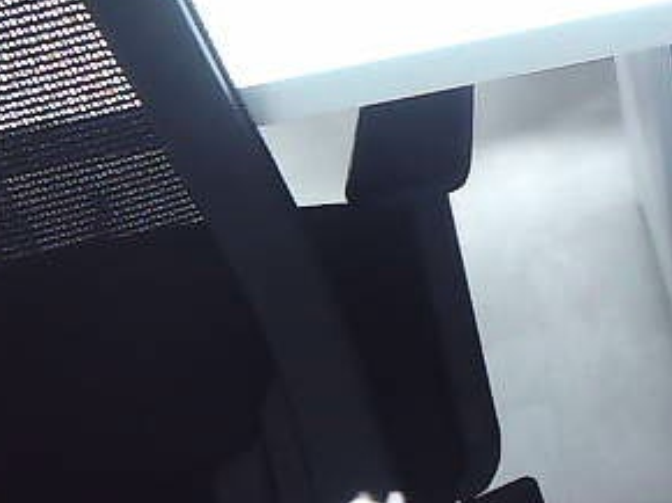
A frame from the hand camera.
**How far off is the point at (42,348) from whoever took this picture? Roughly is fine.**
It's about 61 cm away.

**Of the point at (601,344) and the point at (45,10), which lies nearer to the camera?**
The point at (45,10) sits closer.

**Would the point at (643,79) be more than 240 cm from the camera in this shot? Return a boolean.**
false

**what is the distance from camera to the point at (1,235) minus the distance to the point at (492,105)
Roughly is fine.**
Roughly -148 cm.

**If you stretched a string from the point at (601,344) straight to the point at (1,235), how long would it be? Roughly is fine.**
About 105 cm, straight-line.

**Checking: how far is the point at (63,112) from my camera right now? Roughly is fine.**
50 cm, roughly.

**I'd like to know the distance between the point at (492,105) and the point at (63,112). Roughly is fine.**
162 cm

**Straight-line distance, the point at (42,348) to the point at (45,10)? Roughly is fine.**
About 22 cm.

